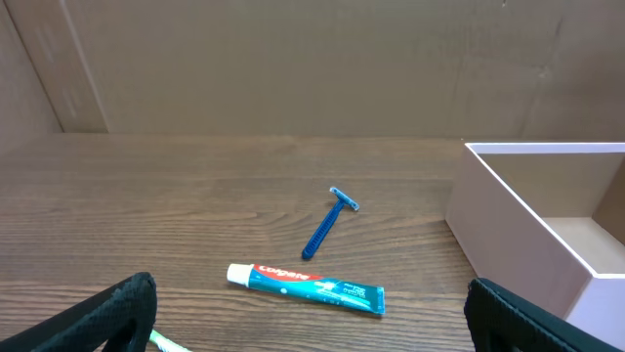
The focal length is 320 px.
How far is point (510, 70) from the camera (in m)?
0.543
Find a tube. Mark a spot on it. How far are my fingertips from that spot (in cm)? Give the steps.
Where the fingertips would meet: at (310, 289), depth ≈ 9.5 cm
Tube: at (326, 289), depth ≈ 28.0 cm
Ahead = object depth − fingertip depth = 28.0 − 9.5 = 18.5 cm
Right of the fingertips ≈ 1.2 cm
Down from the fingertips ≈ 6.6 cm
Total distance = √(ahead² + right² + down²) = √(18.5² + 1.2² + 6.6²) = 19.7 cm
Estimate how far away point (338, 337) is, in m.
0.257
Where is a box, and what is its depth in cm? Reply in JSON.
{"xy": [534, 218], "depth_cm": 22.8}
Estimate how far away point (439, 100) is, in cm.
57.4
